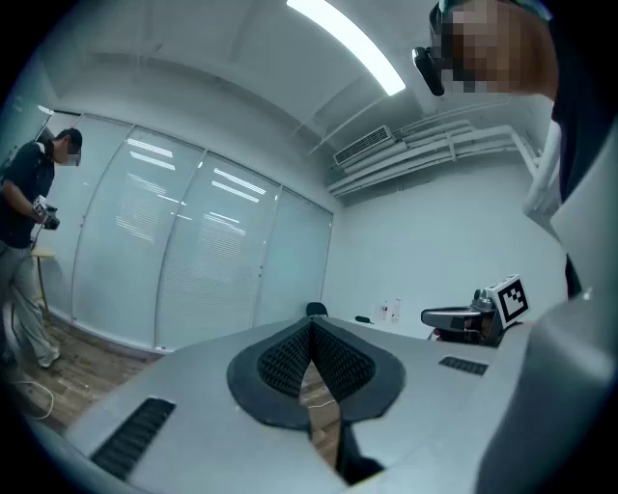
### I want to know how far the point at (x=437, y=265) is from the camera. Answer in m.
About 1.39 meters.

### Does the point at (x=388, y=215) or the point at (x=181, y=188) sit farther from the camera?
The point at (x=388, y=215).

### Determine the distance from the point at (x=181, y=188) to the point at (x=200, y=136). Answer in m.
Looks like 0.76 meters.

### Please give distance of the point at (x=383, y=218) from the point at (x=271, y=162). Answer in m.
~1.92 meters

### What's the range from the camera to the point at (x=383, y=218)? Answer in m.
I'd say 2.13 meters.

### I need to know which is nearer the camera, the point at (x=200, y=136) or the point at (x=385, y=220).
It's the point at (x=200, y=136).

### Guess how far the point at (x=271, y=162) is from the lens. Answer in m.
Looks like 1.95 meters.

